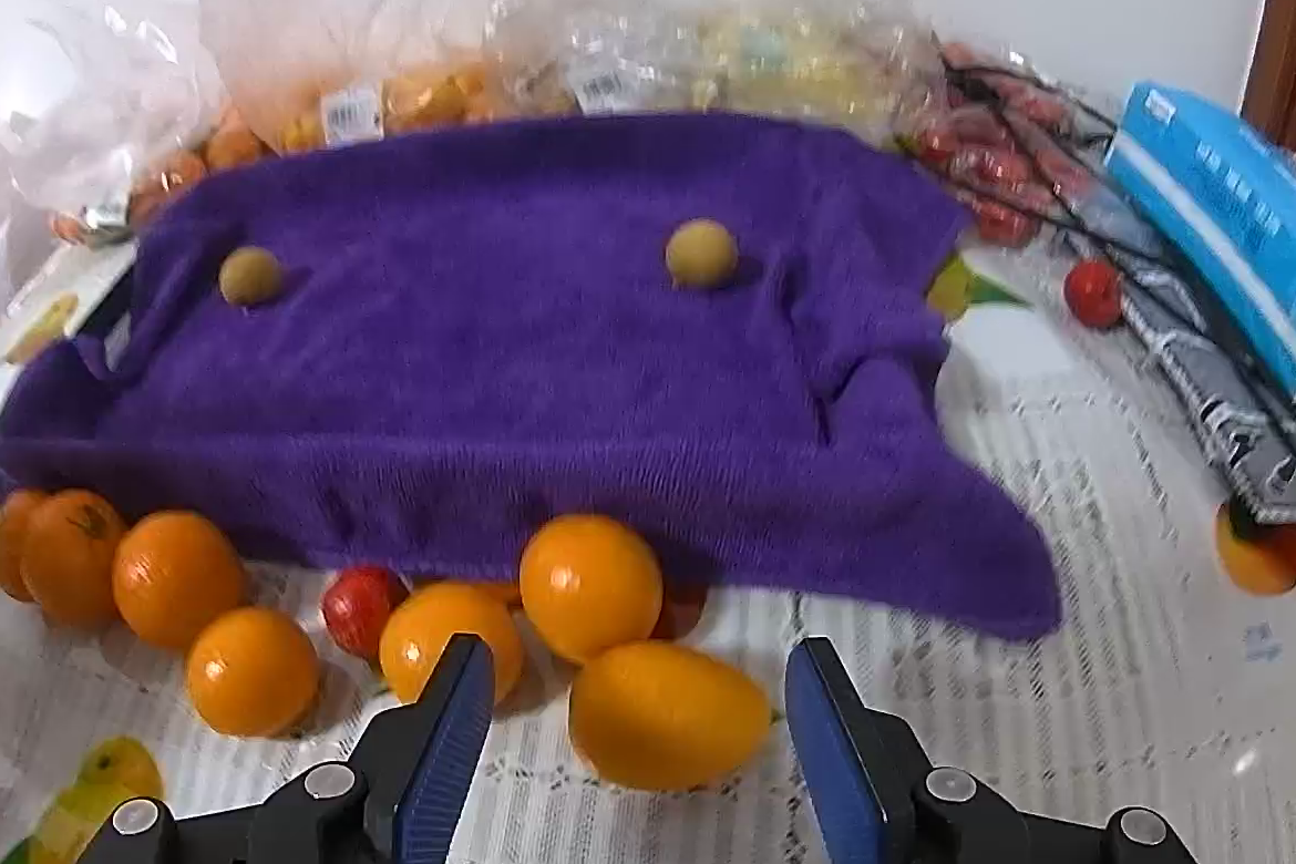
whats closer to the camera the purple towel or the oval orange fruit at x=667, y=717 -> oval orange fruit
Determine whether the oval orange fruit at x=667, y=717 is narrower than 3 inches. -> Yes.
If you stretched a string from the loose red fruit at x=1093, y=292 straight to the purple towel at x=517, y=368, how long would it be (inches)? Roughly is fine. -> 9
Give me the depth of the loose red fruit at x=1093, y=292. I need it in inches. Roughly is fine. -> 9
